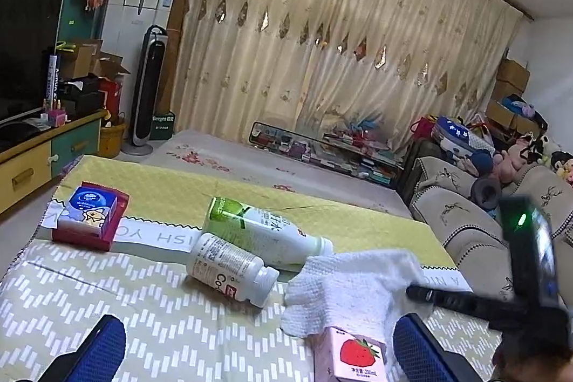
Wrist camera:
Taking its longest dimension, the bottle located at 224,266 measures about 8.4 centimetres.
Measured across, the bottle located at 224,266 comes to 4.5 centimetres.
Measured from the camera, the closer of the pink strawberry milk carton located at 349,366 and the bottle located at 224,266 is the pink strawberry milk carton.
